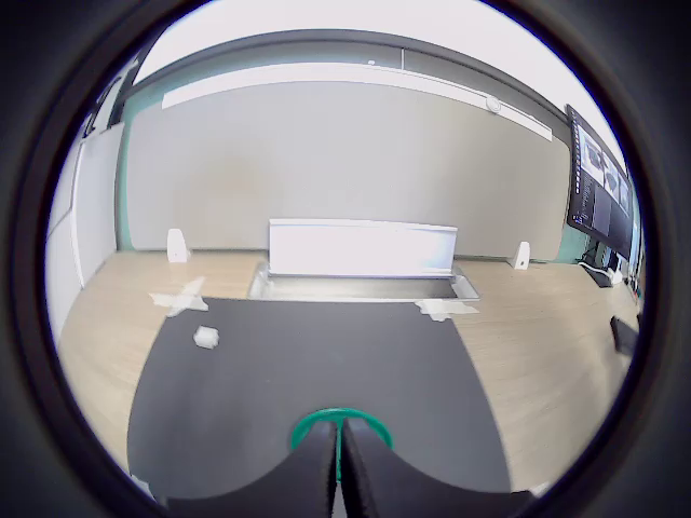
Let me know the depth of the surface at (380, 411).
Options: 256 mm | 459 mm | 142 mm | 825 mm
Answer:
256 mm
Please compute the straight-line distance between the surface at (380, 411) and the surface at (140, 268).
Options: 145 mm | 79 mm | 267 mm | 492 mm
Answer:
492 mm
what is distance of the surface at (140, 268) to the camera
Options: 1442 mm | 445 mm | 801 mm
Answer:
445 mm
Please tell me the depth of the surface at (259, 302) as seen from the camera.
Options: 397 mm | 561 mm | 793 mm | 1120 mm
Answer:
397 mm
Camera-to-surface at (301, 336) range?
Options: 955 mm | 209 mm | 347 mm | 576 mm
Answer:
347 mm
